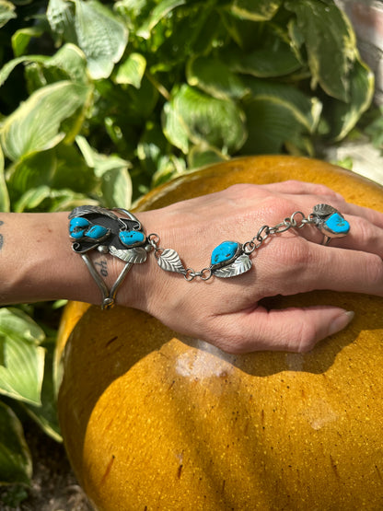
1. What distance is there between the silver slave bracelet at (168,260) and the silver leaf charm at (235,267)? [m] Leave out the unit.
0.044
2. I want to know how far the silver leaf charm at (235,267) is from the camera. [m] Leave out the unit.
0.451
3. bigger one? the silver leaf charm at (235,267) vs the silver slave bracelet at (168,260)
silver slave bracelet
4. the depth at the silver slave bracelet at (168,260)? [m] Leave out the unit.
0.468
